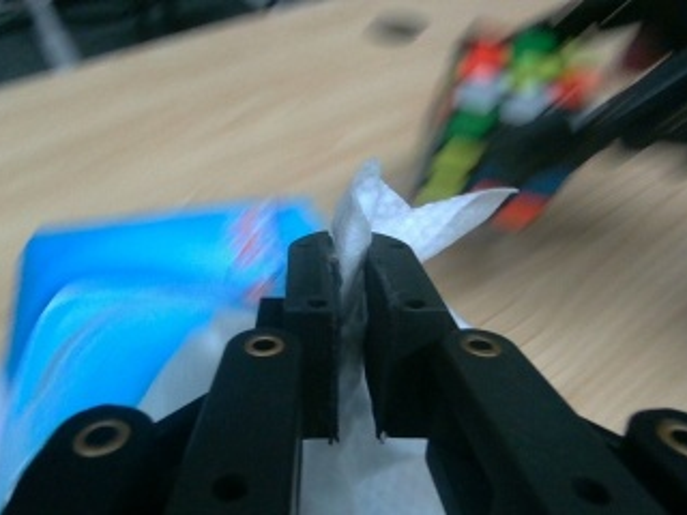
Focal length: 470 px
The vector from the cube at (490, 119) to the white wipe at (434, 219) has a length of 7.8 centimetres.
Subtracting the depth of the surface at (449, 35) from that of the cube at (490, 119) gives -24.2 centimetres.
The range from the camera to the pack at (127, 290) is 15.8 centimetres.
